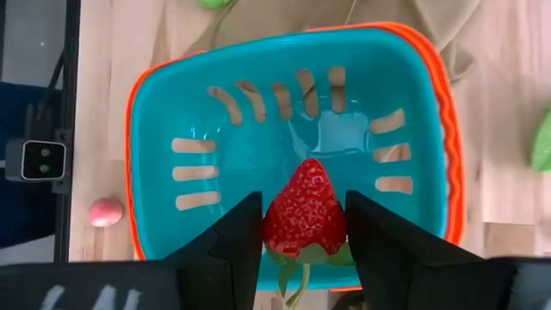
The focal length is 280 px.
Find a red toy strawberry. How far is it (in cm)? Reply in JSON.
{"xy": [305, 220], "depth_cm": 9.3}
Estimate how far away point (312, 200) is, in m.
0.096
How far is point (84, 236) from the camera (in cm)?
33.5
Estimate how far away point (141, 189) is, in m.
0.213
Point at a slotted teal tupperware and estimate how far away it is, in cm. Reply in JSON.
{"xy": [256, 155], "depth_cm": 28.4}
